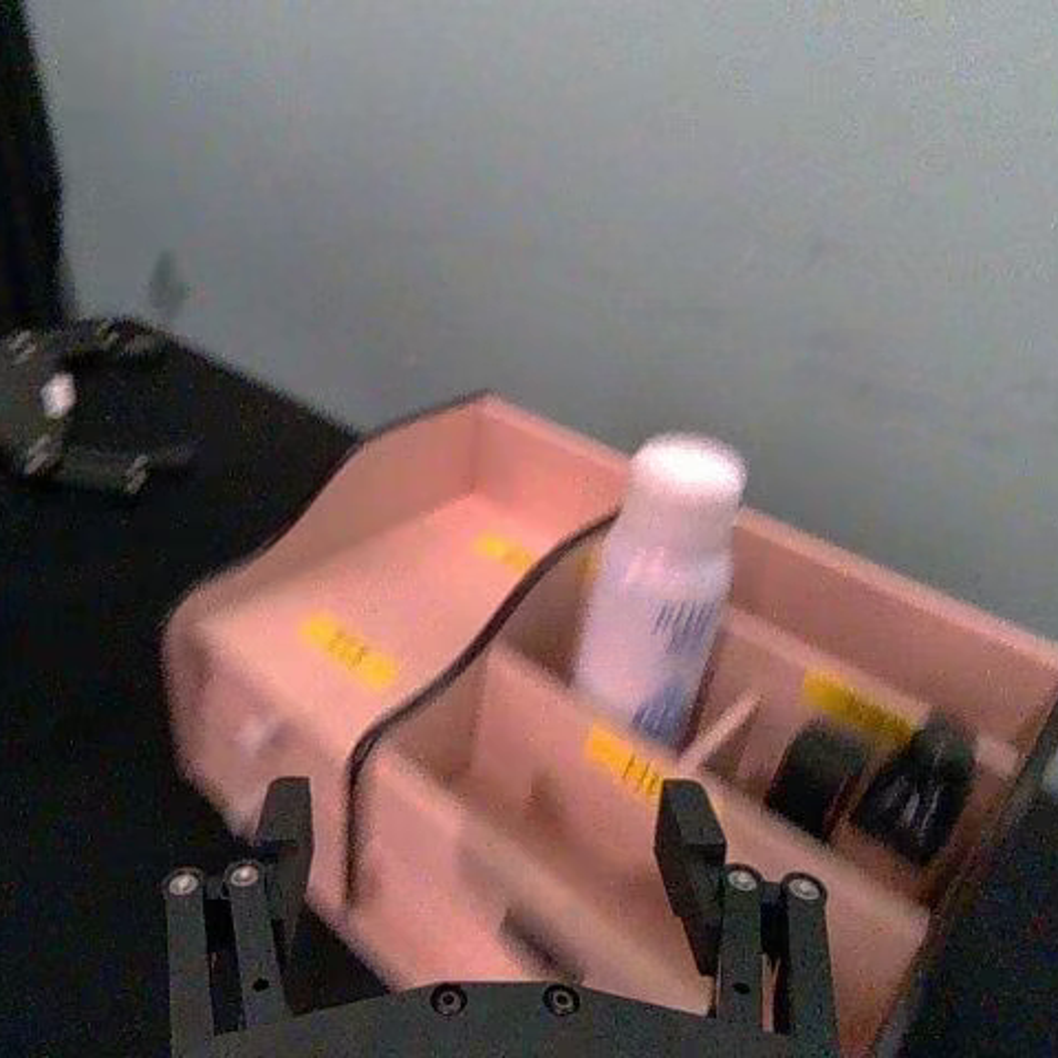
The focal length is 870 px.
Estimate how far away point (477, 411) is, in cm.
43.5
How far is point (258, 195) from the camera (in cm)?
69.7
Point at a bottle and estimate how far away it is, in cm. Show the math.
Location: (662, 585)
Endpoints: (622, 718), (704, 439)
Size in pixels = √((704 − 622)² + (718 − 439)²) = 291 px
Real size ≈ 9.9 cm
Distance from the camera = focal length × real size / size in pixels = 870 × 9.9 / 291 = 29.6 cm
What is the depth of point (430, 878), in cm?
29.0
